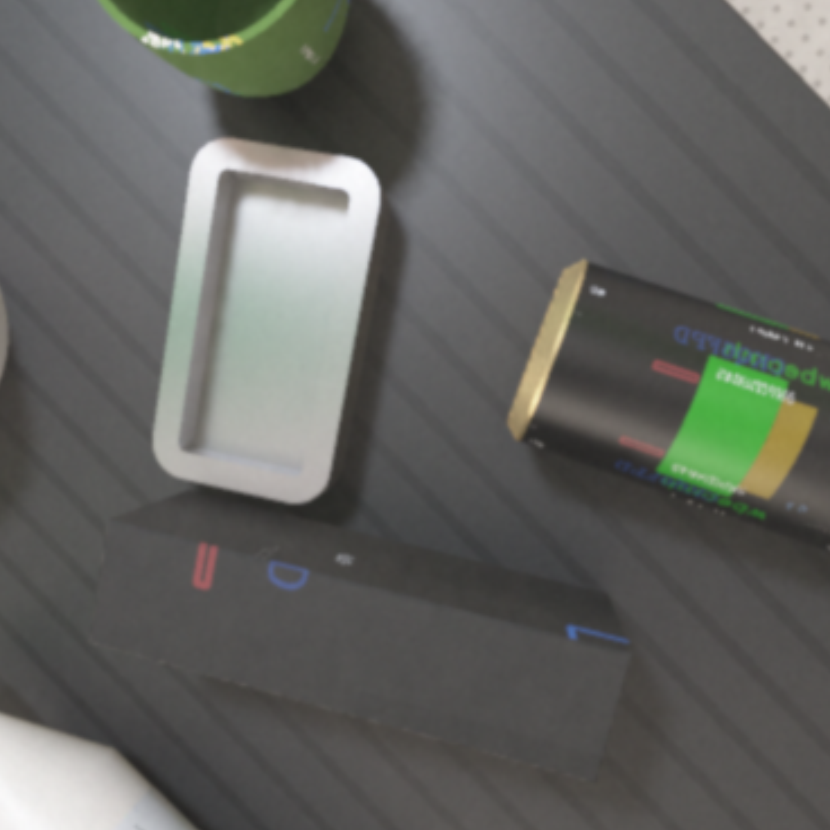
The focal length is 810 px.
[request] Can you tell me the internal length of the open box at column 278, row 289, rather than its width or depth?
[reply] 8.7 centimeters.
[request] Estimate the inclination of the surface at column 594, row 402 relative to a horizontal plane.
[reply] 20°.
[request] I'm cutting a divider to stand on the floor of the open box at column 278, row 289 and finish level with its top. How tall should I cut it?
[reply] 1.3 centimeters.
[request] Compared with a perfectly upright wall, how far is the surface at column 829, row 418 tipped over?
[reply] 77°.
